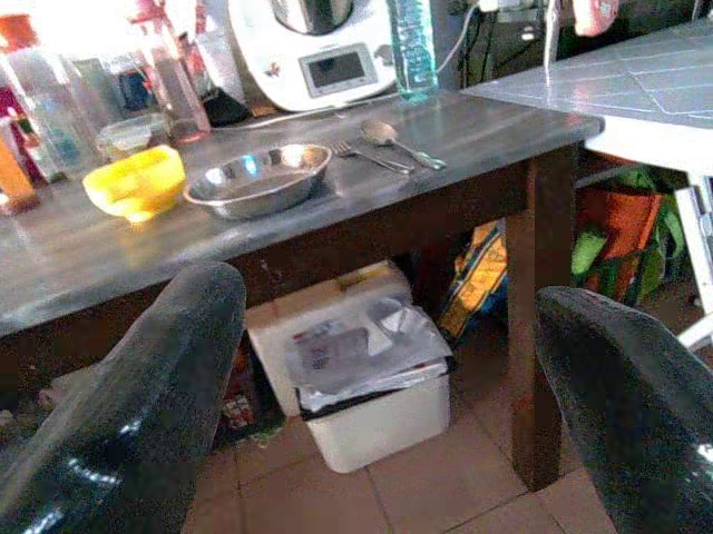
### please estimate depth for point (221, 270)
9.2 cm

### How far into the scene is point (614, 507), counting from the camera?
7.3 cm

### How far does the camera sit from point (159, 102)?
79.4 cm

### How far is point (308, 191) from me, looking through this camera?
43.8 cm

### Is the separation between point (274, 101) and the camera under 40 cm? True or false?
False

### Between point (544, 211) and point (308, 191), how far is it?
28.8 cm

